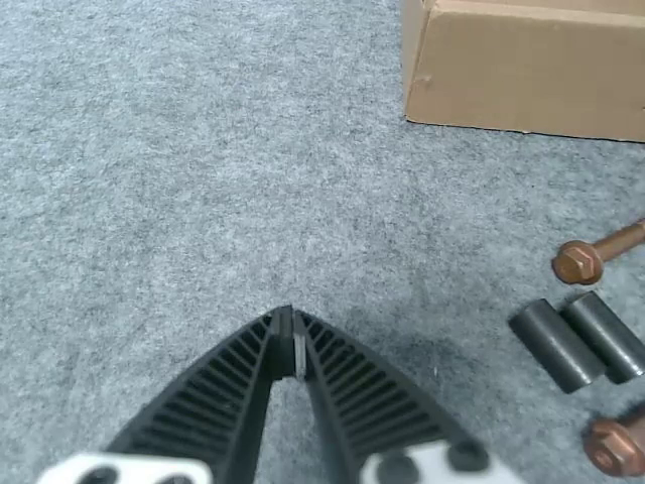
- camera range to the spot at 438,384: 18.2 cm.
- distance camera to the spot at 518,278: 20.7 cm.
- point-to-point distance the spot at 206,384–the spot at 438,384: 11.4 cm.
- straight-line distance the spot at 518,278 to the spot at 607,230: 5.7 cm.
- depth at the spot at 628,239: 20.8 cm.
